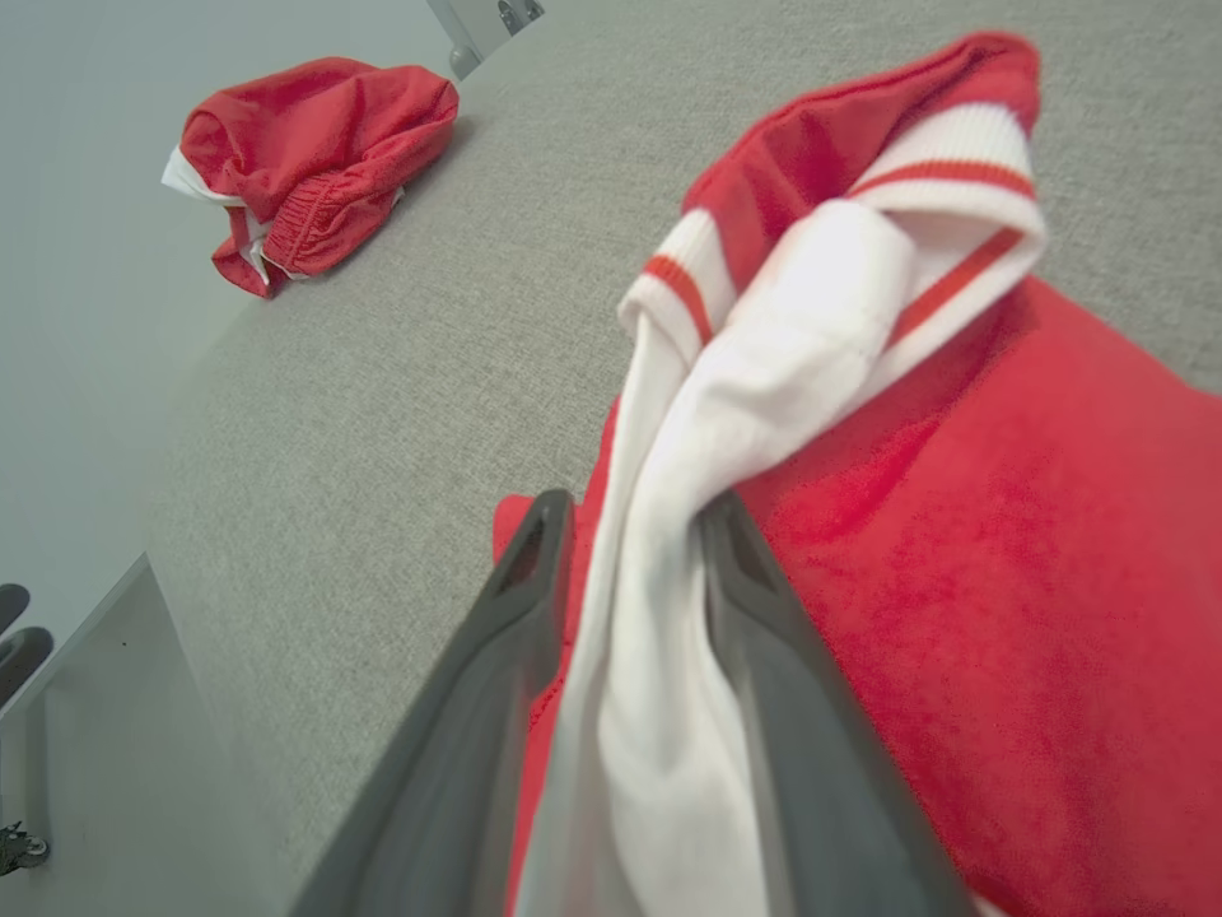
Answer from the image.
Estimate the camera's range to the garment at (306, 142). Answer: 31.2 centimetres
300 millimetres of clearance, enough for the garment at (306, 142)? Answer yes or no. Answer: yes
